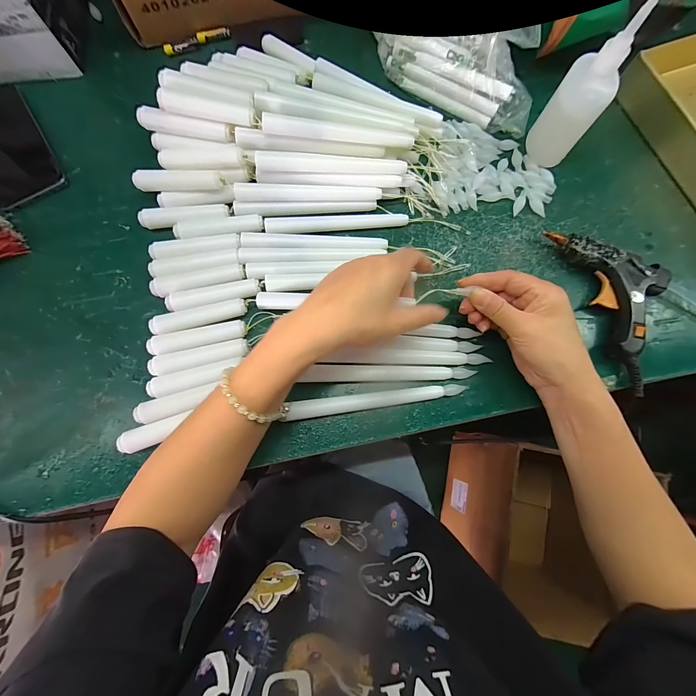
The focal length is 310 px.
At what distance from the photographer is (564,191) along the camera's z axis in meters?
0.348

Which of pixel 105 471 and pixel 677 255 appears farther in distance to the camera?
pixel 677 255

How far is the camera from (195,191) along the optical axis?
32.1cm

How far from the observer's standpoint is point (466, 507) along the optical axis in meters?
0.811

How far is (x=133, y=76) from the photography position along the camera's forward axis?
38.3cm

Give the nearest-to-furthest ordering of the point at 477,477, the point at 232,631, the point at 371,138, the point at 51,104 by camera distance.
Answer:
the point at 232,631, the point at 371,138, the point at 51,104, the point at 477,477

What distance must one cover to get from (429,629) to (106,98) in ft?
2.116

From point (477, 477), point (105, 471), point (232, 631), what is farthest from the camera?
point (477, 477)

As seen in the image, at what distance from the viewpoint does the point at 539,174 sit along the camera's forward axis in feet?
1.139

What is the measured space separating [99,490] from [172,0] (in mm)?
515

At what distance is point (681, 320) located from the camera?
0.318 metres

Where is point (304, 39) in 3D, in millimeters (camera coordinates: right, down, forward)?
(-54, -384, 387)

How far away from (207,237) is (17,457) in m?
0.273

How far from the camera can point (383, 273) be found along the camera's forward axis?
221mm

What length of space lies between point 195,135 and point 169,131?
0.93 inches

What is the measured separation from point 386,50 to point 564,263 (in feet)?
1.062

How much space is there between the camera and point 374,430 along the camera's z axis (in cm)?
29.2

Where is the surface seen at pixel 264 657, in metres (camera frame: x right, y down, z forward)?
(-0.055, 0.206, 0.206)

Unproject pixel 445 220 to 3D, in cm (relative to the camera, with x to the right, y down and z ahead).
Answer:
(10.7, -14.0, 34.0)

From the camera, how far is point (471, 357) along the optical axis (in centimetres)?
29.9

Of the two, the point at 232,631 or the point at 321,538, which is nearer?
the point at 232,631

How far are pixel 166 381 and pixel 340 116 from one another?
0.312 m

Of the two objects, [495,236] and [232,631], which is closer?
[232,631]
